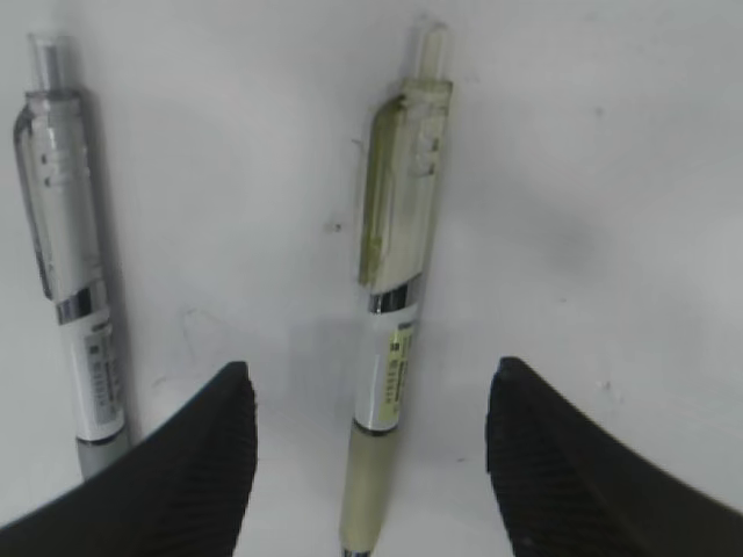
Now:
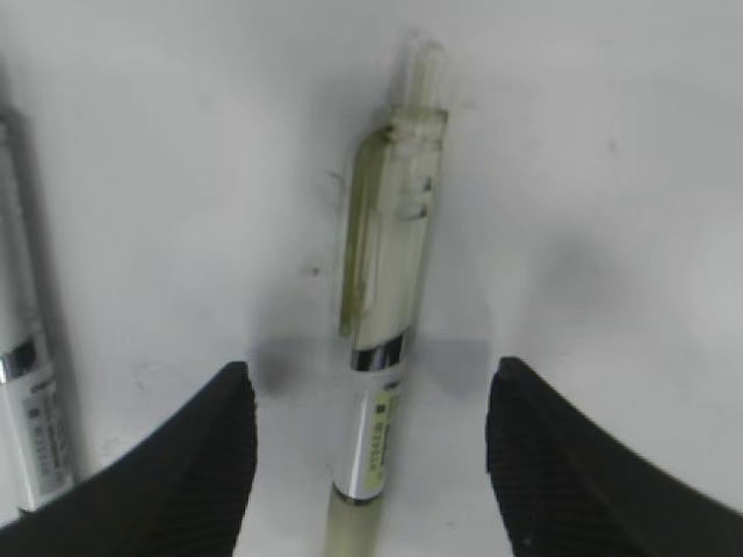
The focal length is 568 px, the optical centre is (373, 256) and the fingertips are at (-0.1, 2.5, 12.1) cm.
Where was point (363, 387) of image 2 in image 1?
[379, 327]
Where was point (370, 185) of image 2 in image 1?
[385, 147]
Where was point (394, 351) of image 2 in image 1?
[405, 293]
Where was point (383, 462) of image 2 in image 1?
[398, 396]
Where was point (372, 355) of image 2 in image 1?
[387, 298]
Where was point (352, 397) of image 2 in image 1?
[369, 336]
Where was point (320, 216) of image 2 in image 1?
[342, 178]
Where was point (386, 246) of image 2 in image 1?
[399, 201]
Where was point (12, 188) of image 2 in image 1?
[82, 152]
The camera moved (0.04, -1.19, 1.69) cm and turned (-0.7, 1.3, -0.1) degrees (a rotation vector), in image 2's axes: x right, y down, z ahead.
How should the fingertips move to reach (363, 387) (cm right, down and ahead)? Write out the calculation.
Match in image 1: (379, 327)
Lens distortion: small
Without the rotation = (379, 327) rotated by (0.7, -1.3, 0.1) degrees = (366, 320)
Shift in y = 320 - 387 = -67 px
Pixels from centre = 320 - 256 = 64 px
Depth = (focal length × move down - pixels from centre × move ahead) / shift = (568 × (-1.19) - 64 × 1.69) / (-67) = (-675.92 - 108.16) / (-67) = -784.08 / (-67) = 11.7 cm
Right of the camera = (x - centre x) × depth / focal length = (363 - 373) × 11.7 / 568 = -0.2 cm
Down from the camera = (y - centre y) × depth / focal length = (387 - 256) × 11.7 / 568 = 2.7 cm
From the fingertips = (right, down, depth) - fingertips = (-0.2, 2.7, 11.7) - (-0.1, 2.5, 12.1) = (-0.1, 0.2, -0.4) cm
Between the fingers? yes
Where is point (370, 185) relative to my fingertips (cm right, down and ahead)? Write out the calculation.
Match in image 1: (385, 147)
Lens distortion: small
Without the rotation = (385, 147) rotated by (0.7, -1.3, 0.1) degrees = (372, 140)
Shift in y = 140 - 185 = -45 px
Pixels from centre = 140 - 256 = -116 px
Depth = (focal length × move down - pixels from centre × move ahead) / shift = (568 × (-1.19) - (-116) × 1.69) / (-45) = (-675.92 - (-196.04)) / (-45) = -479.88 / (-45) = 10.7 cm
Right of the camera = (x - centre x) × depth / focal length = (370 - 373) × 10.7 / 568 = -0.1 cm
Down from the camera = (y - centre y) × depth / focal length = (185 - 256) × 10.7 / 568 = -1.3 cm
From the fingertips = (right, down, depth) - fingertips = (-0.1, -1.3, 10.7) - (-0.1, 2.5, 12.1) = (0.0, -3.8, -1.4) cm
Between the fingers? no
